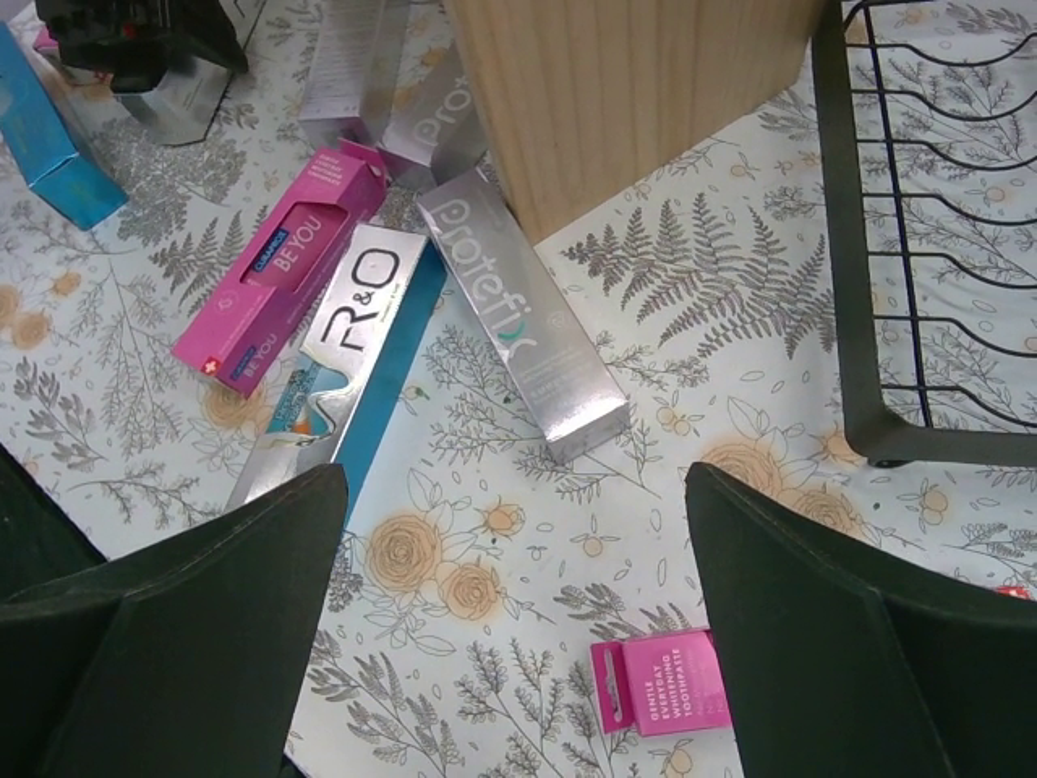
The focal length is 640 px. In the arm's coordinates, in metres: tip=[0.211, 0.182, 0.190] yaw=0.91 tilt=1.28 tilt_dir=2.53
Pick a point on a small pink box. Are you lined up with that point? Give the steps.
Small pink box: pixel (681, 679)
Going straight down, the gripper lands at: (583, 576)
Offset right in the picture ≈ 0.041 m
Offset up in the picture ≈ -0.046 m
Picture right, in the arm's axes = (cos(yaw), sin(yaw)) = (cos(0.91), sin(0.91)) = (0.614, 0.790)
Picture up, in the arm's axes = (-sin(yaw), cos(yaw)) = (-0.790, 0.614)
Move = offset right * picture right + offset up * picture up = 0.041 * (0.614, 0.790) + (-0.046) * (-0.790, 0.614) = (0.062, 0.004) m
New position = tip + move = (0.211, 0.182) + (0.062, 0.004) = (0.273, 0.186) m
Distance to move = sqrt(0.062^2 + 0.004^2) = 0.062 m
Lined up (within 0.02 m)? 0.062 >= 0.02, so no
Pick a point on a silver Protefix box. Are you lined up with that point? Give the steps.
Silver Protefix box: pixel (522, 307)
Going straight down, the gripper lands at: (583, 576)
Offset right in the picture ≈ -0.022 m
Offset up in the picture ≈ 0.129 m
Picture right, in the arm's axes = (cos(yaw), sin(yaw)) = (cos(0.91), sin(0.91)) = (0.614, 0.790)
Picture up, in the arm's axes = (-sin(yaw), cos(yaw)) = (-0.790, 0.614)
Move = offset right * picture right + offset up * picture up = -0.022 * (0.614, 0.790) + 0.129 * (-0.790, 0.614) = (-0.115, 0.062) m
New position = tip + move = (0.211, 0.182) + (-0.115, 0.062) = (0.096, 0.244) m
Distance to move = sqrt((-0.115)^2 + 0.062^2) = 0.131 m
Lined up (within 0.02 m)? 0.131 >= 0.02, so no
